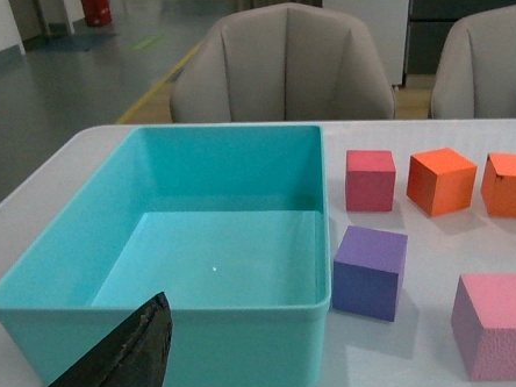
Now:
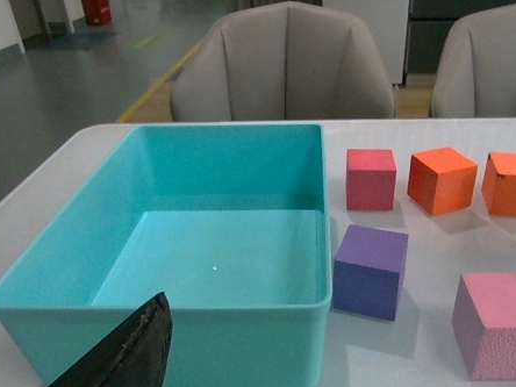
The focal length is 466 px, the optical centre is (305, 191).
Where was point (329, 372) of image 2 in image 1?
[328, 372]
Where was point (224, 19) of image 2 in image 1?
[224, 20]
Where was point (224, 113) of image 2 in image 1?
[224, 114]
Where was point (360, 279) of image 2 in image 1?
[360, 280]
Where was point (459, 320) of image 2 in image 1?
[458, 320]
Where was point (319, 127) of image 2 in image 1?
[318, 128]
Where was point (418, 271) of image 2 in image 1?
[418, 272]
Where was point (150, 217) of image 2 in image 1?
[150, 218]
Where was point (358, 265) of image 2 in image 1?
[357, 266]
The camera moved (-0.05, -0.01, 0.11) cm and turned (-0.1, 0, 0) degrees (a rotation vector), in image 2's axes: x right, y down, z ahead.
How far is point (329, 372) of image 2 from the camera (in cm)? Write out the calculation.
Match in image 1: (328, 372)
Lens distortion: small
With the camera's turn undone = (328, 372) rotated by (0.1, 0, 0) degrees = (328, 371)
Parallax in x = 328 - 329 = -1 px, too small to triangulate
Depth by eye ≈ 37.5 cm
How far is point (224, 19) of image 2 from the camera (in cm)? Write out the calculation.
Match in image 1: (224, 20)
Lens distortion: small
With the camera's turn undone = (224, 20) rotated by (0.1, 0, 0) degrees = (224, 19)
Parallax in x = 224 - 224 = 0 px, too small to triangulate
Depth by eye ≈ 101.7 cm
